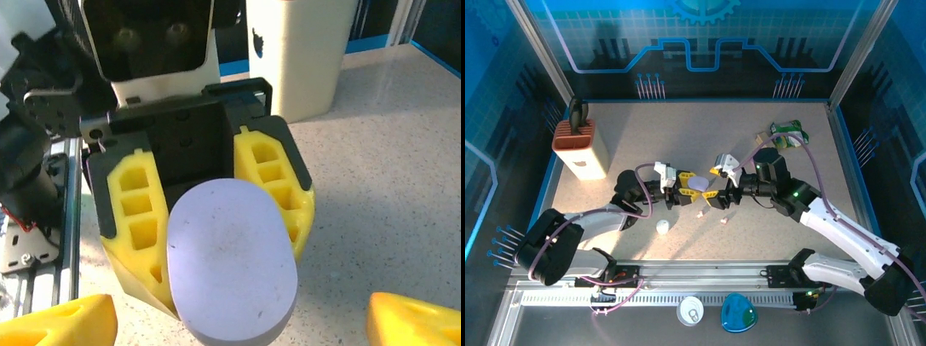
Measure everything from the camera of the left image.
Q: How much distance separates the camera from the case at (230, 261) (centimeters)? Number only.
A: 10.1
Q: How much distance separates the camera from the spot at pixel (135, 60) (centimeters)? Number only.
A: 12.4
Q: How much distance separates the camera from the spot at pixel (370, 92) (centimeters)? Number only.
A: 61.8
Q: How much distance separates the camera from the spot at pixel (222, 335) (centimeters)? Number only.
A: 9.2
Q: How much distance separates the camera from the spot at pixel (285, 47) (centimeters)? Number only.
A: 46.3
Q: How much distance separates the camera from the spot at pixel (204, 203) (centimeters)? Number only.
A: 11.7
